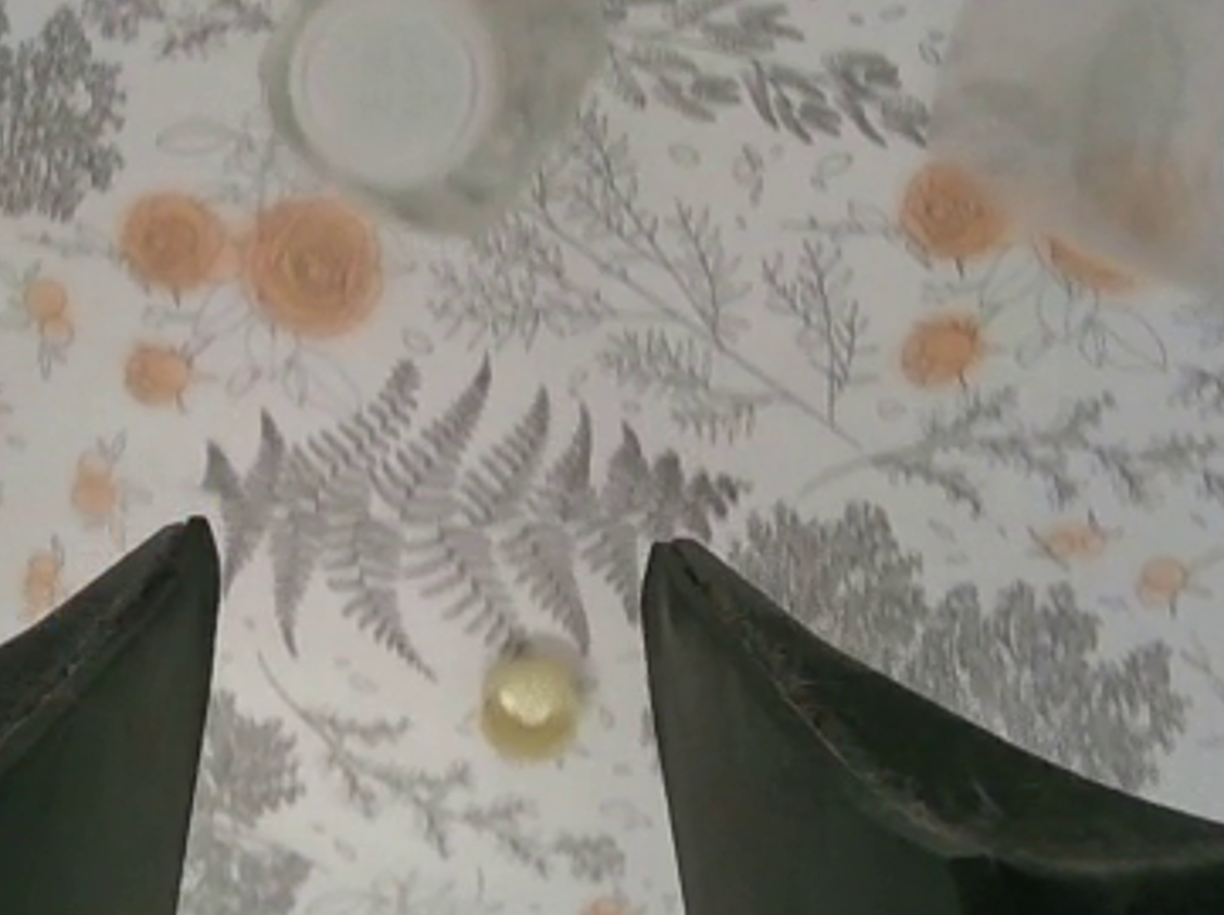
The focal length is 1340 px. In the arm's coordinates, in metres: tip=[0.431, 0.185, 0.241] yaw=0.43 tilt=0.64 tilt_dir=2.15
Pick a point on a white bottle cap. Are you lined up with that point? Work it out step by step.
White bottle cap: at (395, 83)
Spot straight below the gripper: (534, 260)
Offset right in the picture ≈ -0.014 m
Offset up in the picture ≈ 0.051 m
Picture right, in the arm's axes = (cos(yaw), sin(yaw)) = (cos(0.43), sin(0.43)) = (0.909, 0.417)
Picture up, in the arm's axes = (-sin(yaw), cos(yaw)) = (-0.417, 0.909)
Move = offset right × picture right + offset up × picture up = -0.014 × (0.909, 0.417) + 0.051 × (-0.417, 0.909) = (-0.034, 0.041) m
Target = tip + move = (0.431, 0.185) + (-0.034, 0.041) = (0.397, 0.226) m
Distance to move = √((-0.034)² + 0.041²) = 0.053 m
Lined up (within 0.02 m)? 0.053 ≥ 0.02, so no
